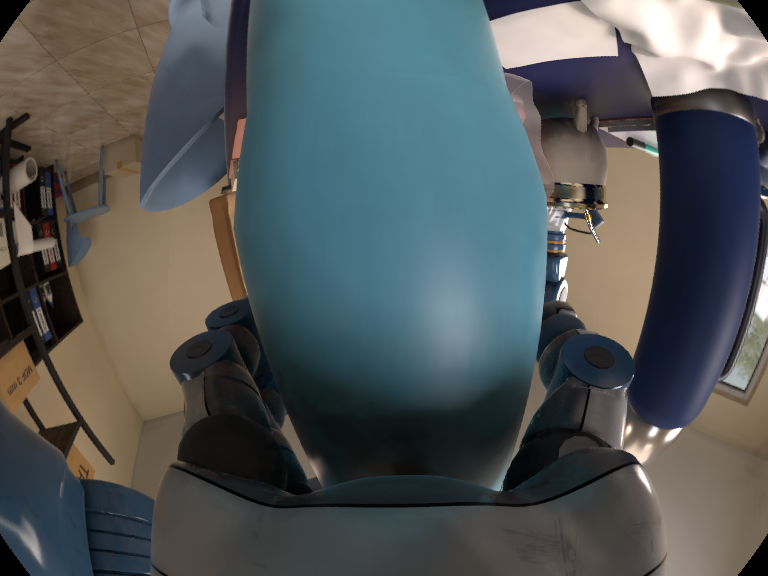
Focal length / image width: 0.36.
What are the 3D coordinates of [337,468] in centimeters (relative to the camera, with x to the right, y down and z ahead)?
(-1.1, 4.2, 5.4)

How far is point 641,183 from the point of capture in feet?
4.207

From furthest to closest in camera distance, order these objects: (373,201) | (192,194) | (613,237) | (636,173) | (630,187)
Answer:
1. (613,237)
2. (630,187)
3. (636,173)
4. (192,194)
5. (373,201)

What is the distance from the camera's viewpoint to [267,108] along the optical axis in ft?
0.116

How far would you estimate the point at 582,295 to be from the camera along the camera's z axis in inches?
78.79

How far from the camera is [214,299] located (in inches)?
90.05

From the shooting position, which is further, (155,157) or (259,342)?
(155,157)

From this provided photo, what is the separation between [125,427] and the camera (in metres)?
1.571

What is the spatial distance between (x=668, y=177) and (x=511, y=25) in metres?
0.145

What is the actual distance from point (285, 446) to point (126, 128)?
86.46 inches

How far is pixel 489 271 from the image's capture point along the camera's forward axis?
1.43 inches

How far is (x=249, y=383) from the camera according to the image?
6.4cm

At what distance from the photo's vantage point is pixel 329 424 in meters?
0.047

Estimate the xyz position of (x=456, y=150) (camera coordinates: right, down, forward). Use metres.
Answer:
(0.009, -0.018, 0.032)

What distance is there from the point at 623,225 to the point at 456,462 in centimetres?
241.4

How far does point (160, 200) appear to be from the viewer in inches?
14.44

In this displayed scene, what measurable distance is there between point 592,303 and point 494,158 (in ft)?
8.606

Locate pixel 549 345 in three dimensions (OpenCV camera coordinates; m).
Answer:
(0.057, 0.020, 0.081)

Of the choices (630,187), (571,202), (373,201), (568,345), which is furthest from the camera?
(630,187)

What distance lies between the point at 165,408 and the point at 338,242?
11.309 ft

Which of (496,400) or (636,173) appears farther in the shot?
(636,173)

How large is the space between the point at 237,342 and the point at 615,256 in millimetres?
2482
